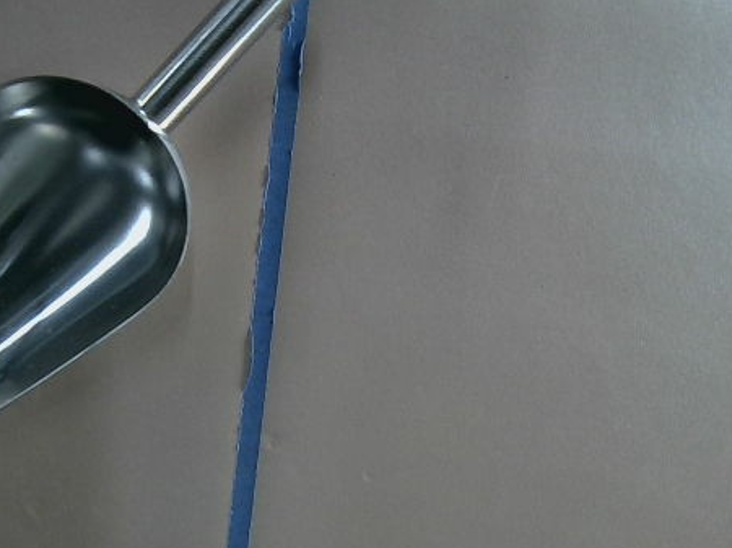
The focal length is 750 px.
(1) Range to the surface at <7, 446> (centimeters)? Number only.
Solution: 32.2
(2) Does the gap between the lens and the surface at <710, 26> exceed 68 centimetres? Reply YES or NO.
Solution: NO.
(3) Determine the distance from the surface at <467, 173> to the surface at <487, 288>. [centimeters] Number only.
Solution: 5.3
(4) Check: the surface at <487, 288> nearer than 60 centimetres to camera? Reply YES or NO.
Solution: YES.
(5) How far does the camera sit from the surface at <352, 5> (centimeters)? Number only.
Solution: 32.7
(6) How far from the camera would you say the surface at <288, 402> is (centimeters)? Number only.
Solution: 33.9
